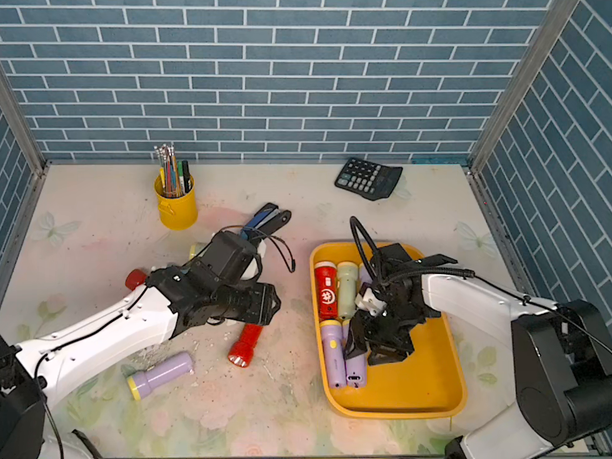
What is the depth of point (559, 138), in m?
0.96
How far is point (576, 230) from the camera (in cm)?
90.9
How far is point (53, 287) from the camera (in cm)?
102.3
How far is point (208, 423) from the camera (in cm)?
82.4
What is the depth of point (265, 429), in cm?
81.7
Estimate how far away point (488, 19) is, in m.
0.98
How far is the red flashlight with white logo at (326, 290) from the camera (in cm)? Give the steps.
Endpoints: (326, 262), (326, 319)
Actual size ~ 12.4 cm
Size in pixels = 319 - 262 = 57 px
Focal length ~ 460 px
Distance from the camera = focal length * actual size / size in pixels = 460 * 12.4 / 57 = 100.1 cm
